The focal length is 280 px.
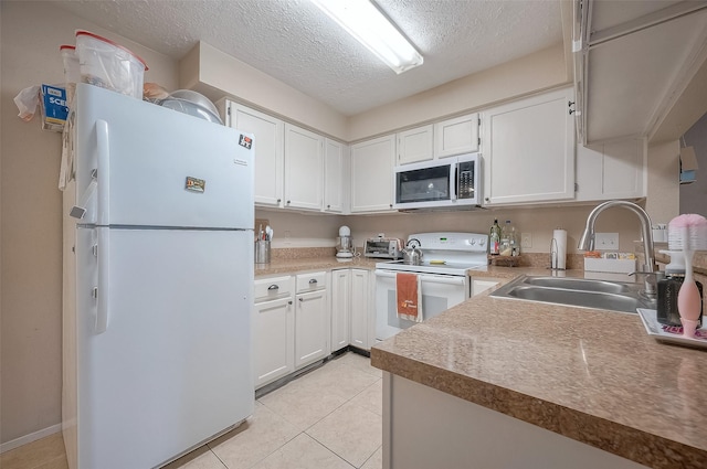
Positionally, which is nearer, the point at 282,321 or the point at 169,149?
the point at 169,149

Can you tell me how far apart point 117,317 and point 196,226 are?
48 cm

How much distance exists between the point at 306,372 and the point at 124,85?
2150 millimetres

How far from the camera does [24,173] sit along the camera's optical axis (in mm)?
1560

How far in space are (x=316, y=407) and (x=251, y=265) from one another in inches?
40.1

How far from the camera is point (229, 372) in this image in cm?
154

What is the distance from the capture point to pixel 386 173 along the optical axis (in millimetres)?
2789

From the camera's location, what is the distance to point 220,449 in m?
1.48

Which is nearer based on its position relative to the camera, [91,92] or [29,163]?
[91,92]

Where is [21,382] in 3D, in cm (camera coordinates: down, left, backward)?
(80, 179, -153)

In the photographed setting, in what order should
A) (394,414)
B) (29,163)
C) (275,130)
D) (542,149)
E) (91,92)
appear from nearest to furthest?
1. (394,414)
2. (91,92)
3. (29,163)
4. (542,149)
5. (275,130)

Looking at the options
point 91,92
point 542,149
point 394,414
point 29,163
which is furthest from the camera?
point 542,149

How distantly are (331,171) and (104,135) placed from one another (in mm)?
1965

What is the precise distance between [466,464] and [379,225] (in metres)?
2.71

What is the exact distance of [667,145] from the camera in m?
1.67

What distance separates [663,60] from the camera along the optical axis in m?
0.93

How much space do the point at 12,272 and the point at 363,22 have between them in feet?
7.79

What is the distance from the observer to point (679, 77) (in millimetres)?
1008

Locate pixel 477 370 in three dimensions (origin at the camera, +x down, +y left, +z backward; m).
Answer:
(0.24, -0.22, -0.50)

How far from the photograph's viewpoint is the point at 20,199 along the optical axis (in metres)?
1.55

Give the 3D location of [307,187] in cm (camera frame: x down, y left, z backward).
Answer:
(-44, 43, -264)

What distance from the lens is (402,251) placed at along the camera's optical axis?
9.16 feet

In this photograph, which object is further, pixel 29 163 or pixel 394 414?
pixel 29 163
